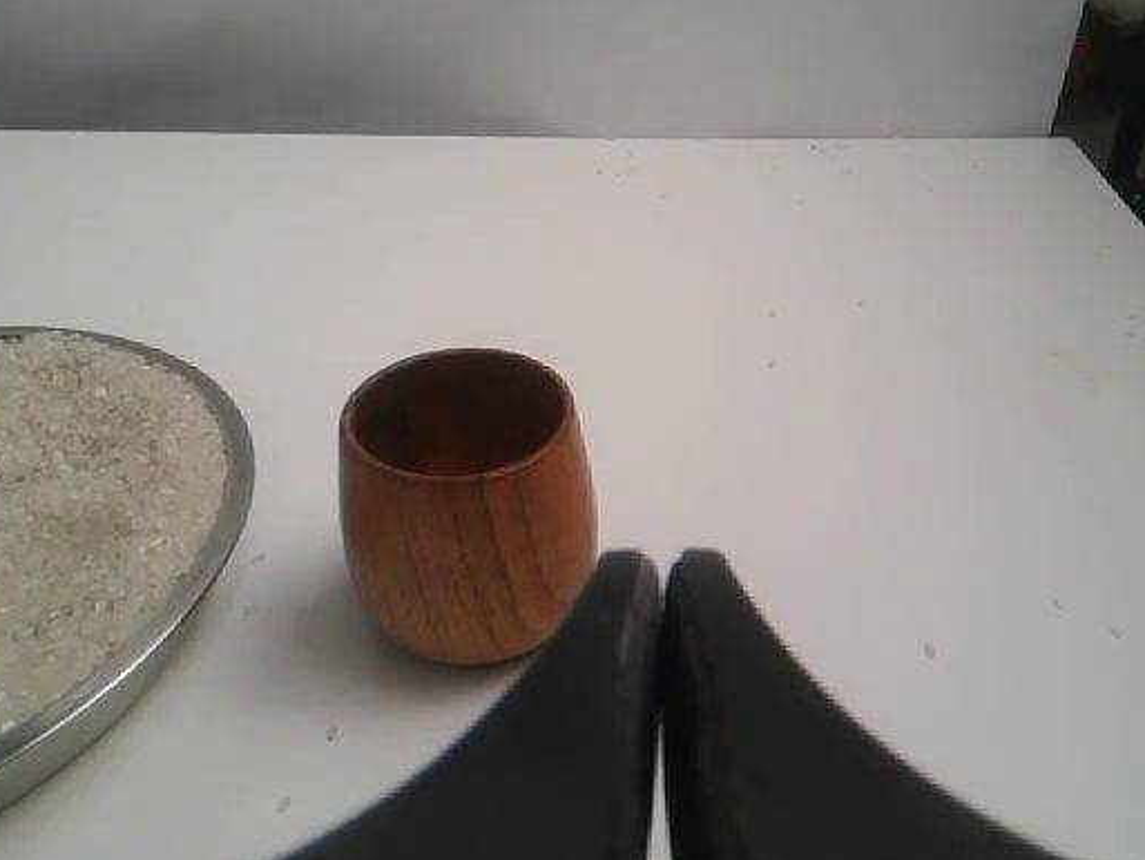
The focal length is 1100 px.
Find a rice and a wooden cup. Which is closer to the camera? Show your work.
Rice: pixel (79, 456), depth: about 38.3 cm
Wooden cup: pixel (465, 485), depth: about 30.0 cm
Depths: 30.0 < 38.3
Answer: wooden cup
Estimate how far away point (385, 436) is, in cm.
34.5
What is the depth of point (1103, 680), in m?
0.345
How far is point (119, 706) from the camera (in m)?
0.314
